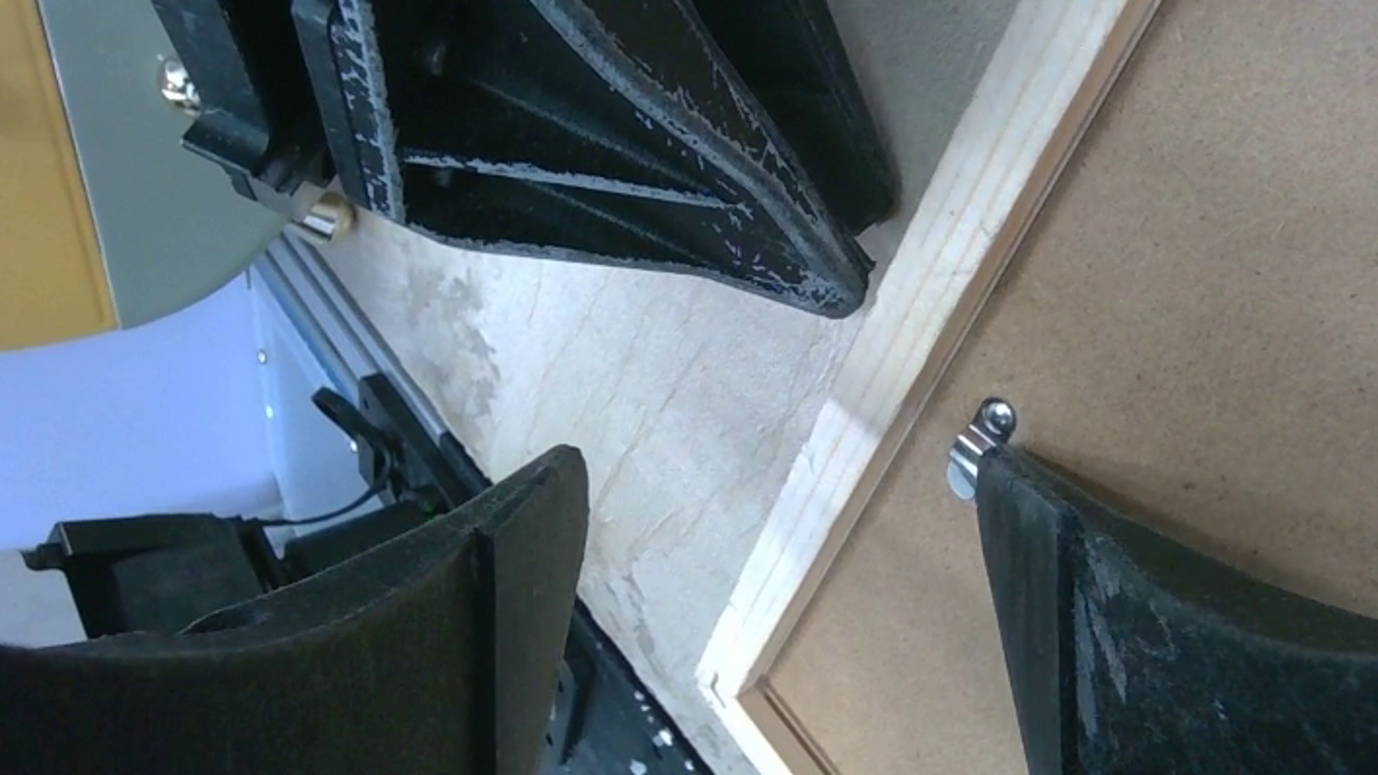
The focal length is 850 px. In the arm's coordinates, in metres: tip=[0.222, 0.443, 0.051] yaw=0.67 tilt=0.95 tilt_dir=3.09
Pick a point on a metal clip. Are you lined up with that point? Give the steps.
Metal clip: pixel (991, 425)
Where the gripper would land if lowered straight down: (860, 432)
Offset right in the picture ≈ 0.022 m
Offset up in the picture ≈ 0.005 m
Picture right, in the arm's axes = (cos(yaw), sin(yaw)) = (cos(0.67), sin(0.67)) = (0.784, 0.621)
Picture up, in the arm's axes = (-sin(yaw), cos(yaw)) = (-0.621, 0.784)
Move = offset right · picture right + offset up · picture up = 0.022 · (0.784, 0.621) + 0.005 · (-0.621, 0.784) = (0.014, 0.018) m
Goal = tip + move = (0.222, 0.443) + (0.014, 0.018) = (0.236, 0.461) m
Length of the move = √(0.014² + 0.018²) = 0.023 m
Lined up (within 0.02 m)? 0.023 ≥ 0.02, so no
